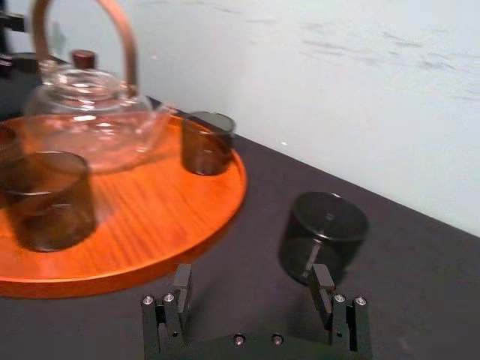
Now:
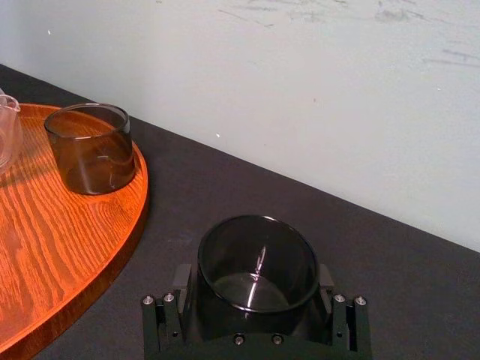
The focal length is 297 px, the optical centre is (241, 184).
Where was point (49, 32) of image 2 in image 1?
[154, 57]
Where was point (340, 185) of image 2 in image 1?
[381, 186]
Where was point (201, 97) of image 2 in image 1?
[276, 113]
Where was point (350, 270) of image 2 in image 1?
[390, 242]
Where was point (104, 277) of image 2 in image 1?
[226, 224]
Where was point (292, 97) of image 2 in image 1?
[349, 117]
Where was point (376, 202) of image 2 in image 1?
[409, 200]
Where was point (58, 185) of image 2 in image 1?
[177, 167]
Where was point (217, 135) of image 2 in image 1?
[283, 143]
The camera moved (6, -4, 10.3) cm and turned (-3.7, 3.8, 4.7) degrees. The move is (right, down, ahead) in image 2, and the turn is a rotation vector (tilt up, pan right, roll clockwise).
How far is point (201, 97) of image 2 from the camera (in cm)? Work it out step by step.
In image 1: (276, 113)
Lens distortion: small
With the camera's turn undone = (276, 113) rotated by (3.7, -3.8, -4.7) degrees = (250, 91)
Parallax in x = 250 - 201 = 49 px
Pixels from centre = 250 - 241 = 9 px
Depth = (focal length * move right - pixels from centre * move ahead) / parallax = (297 * 6 - 9 * 10.3) / 49 = (1782 - 92.7) / 49 = 1689.3 / 49 = 34.5 cm
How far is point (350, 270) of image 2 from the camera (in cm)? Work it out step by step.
In image 1: (390, 242)
Lens distortion: small
With the camera's turn undone = (390, 242) rotated by (3.7, -3.8, -4.7) degrees = (368, 210)
Parallax in y = 210 - 270 = -60 px
Pixels from centre = 210 - 184 = 26 px
Depth = (focal length * move down - pixels from centre * move ahead) / parallax = (297 * (-4) - 26 * 10.3) / (-60) = (-1188 - 267.8) / (-60) = -1455.8 / (-60) = 24.3 cm
